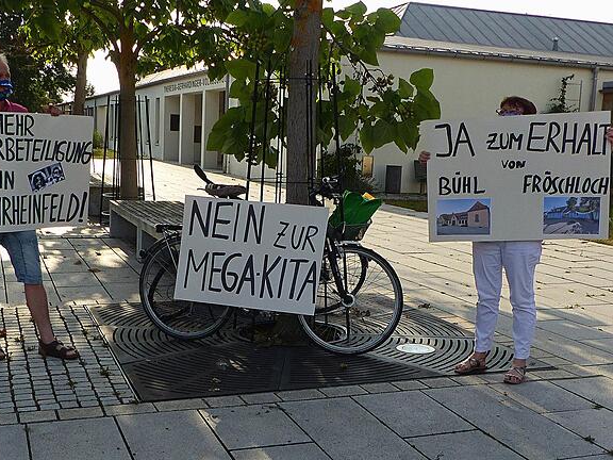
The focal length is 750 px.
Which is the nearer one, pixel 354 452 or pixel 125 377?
pixel 354 452

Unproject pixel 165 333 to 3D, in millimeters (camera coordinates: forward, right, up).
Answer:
(5673, -1073, -790)

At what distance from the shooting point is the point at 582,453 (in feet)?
12.7

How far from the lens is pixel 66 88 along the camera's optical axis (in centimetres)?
4669

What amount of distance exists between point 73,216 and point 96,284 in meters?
2.26

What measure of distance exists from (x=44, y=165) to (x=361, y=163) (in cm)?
1513

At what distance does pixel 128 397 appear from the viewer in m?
4.36

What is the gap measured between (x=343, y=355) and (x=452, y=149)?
5.35 feet

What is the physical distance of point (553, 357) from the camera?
5593 millimetres

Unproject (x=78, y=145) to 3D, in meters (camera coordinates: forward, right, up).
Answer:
(5.31, -1.63, 0.61)

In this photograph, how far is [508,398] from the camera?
15.2ft

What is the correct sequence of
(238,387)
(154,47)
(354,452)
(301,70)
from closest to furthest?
(354,452) < (238,387) < (301,70) < (154,47)

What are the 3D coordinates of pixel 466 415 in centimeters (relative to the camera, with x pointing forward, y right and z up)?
(432, 91, -106)

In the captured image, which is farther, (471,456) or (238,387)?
(238,387)

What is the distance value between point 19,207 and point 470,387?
3205mm

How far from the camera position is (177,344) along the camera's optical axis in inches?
218

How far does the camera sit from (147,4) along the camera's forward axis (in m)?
9.46

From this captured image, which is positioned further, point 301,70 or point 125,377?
point 301,70

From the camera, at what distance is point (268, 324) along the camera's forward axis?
5.90m

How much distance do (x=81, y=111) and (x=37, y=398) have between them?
56.5ft

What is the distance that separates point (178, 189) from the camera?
19.9 m

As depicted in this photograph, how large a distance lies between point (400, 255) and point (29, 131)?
6.11m

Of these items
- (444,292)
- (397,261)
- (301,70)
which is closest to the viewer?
(301,70)
